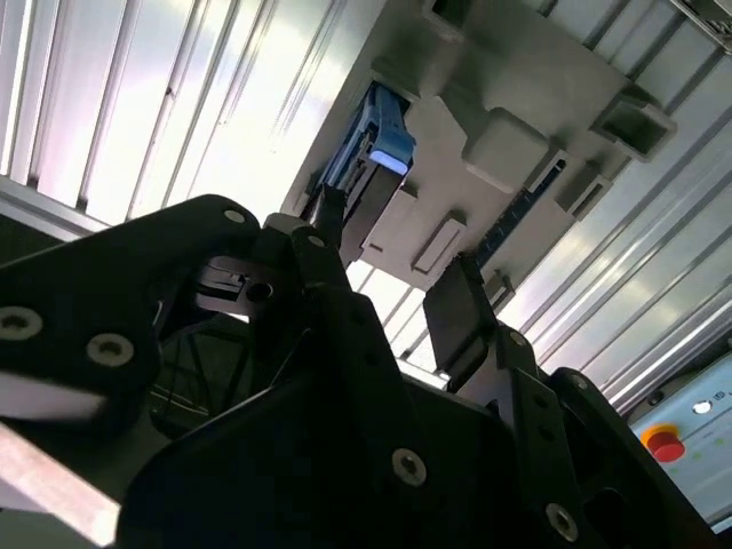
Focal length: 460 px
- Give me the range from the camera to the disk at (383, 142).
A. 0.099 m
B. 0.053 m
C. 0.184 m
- C
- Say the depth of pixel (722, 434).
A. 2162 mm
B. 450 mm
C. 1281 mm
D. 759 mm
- B
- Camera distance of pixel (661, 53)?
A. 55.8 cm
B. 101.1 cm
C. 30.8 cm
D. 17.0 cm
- C
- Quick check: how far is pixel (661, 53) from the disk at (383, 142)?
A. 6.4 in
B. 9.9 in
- B
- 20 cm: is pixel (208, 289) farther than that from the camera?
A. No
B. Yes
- A
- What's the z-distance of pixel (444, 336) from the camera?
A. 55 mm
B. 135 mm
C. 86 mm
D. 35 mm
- B
